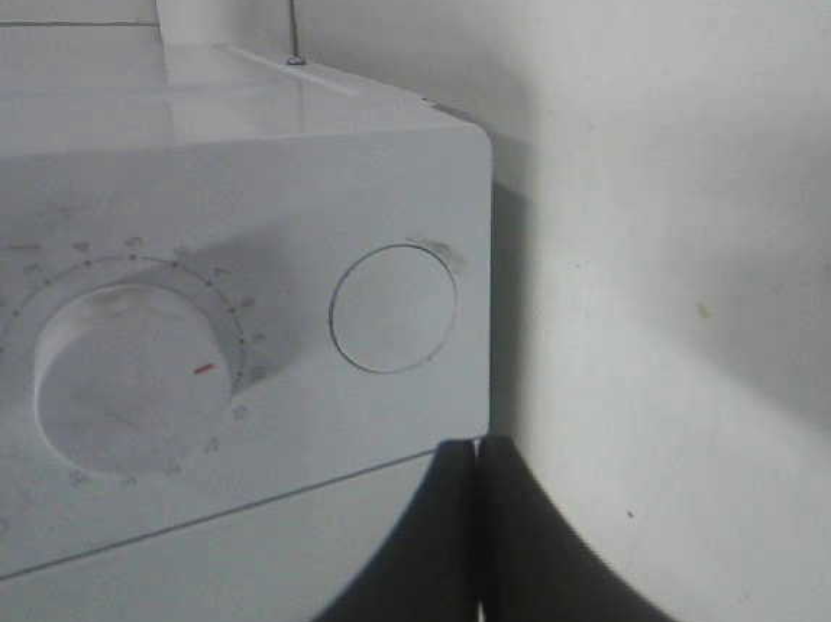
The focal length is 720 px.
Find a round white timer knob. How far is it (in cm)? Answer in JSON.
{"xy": [131, 362], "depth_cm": 14.3}
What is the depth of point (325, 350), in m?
0.179
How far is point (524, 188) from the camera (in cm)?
20.1
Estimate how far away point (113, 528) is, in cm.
17.1
